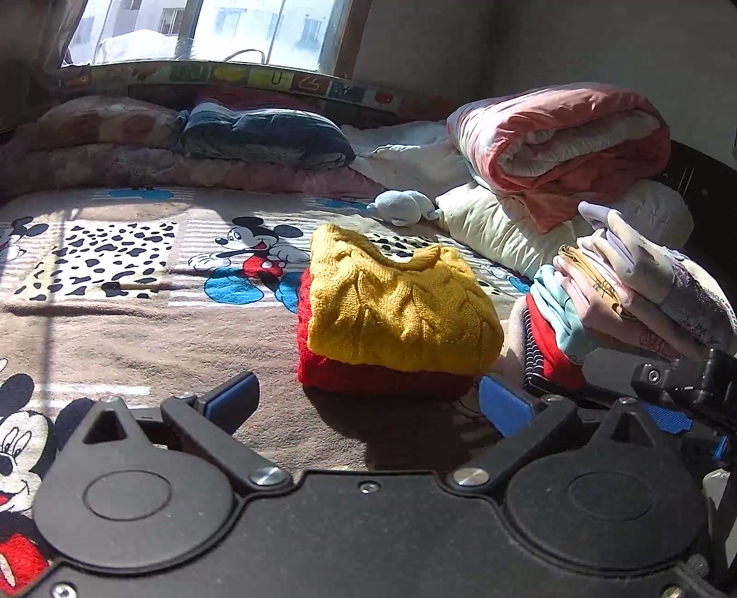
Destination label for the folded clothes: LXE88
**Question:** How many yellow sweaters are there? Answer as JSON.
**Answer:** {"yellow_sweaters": 1}

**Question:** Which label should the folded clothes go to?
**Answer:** The folded clothes should go to LXE88.

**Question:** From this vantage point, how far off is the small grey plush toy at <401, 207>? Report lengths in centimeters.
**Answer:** 87.6 centimetres

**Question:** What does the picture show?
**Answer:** A robot gripper faces a sunlit bed with a cartoon-print blanket, folded clothes, a rolled quilt and pillows.

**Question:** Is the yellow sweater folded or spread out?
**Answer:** The yellow sweater is folded.

